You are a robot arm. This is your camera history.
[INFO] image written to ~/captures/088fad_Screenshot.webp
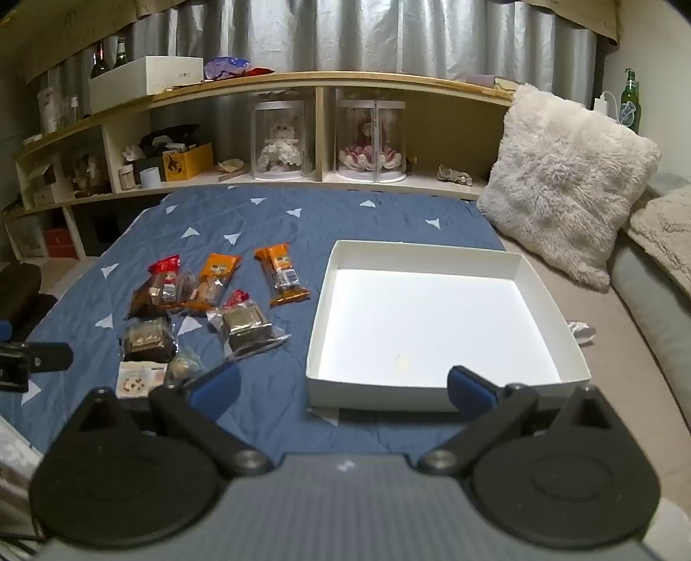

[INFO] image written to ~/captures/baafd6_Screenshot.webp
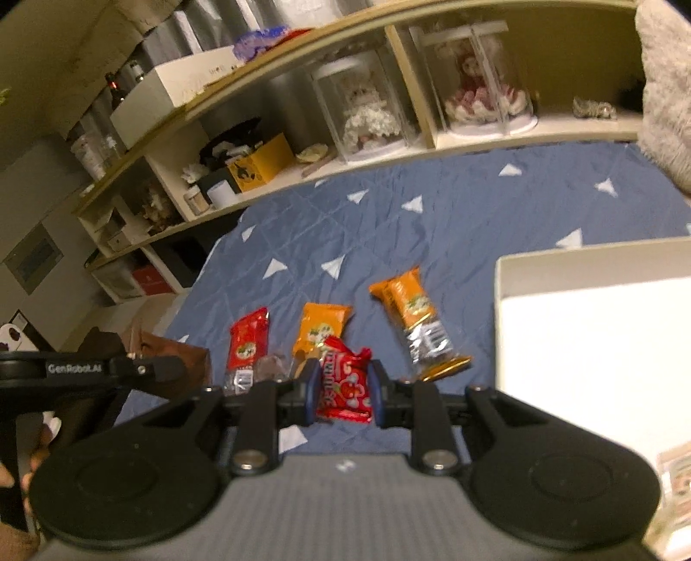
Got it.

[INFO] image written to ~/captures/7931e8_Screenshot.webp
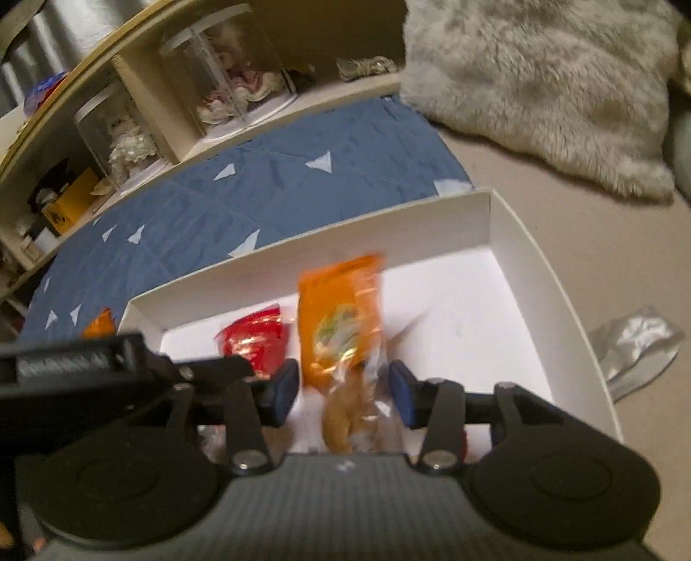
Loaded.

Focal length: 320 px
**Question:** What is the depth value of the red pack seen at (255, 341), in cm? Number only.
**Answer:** 21.0

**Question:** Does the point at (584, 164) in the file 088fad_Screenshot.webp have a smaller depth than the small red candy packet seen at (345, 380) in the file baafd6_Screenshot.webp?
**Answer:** No

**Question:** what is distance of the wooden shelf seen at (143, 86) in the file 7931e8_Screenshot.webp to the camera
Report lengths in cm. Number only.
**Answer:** 38.0

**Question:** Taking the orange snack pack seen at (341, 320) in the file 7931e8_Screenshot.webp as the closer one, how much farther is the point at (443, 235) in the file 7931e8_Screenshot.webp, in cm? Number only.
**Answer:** 8.2

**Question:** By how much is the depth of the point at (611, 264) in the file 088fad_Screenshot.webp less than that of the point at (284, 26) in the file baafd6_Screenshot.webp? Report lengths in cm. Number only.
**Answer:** 13.2

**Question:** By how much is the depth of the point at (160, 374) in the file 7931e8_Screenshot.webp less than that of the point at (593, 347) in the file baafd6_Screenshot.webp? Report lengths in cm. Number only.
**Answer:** 12.5

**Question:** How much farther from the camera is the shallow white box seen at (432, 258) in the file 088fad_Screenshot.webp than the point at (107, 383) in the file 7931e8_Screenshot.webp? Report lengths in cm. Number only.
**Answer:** 43.6

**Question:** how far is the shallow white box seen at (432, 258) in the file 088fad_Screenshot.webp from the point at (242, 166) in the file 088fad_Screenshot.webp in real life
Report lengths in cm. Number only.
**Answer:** 69.0

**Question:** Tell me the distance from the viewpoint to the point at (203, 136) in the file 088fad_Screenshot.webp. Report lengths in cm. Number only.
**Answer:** 99.8

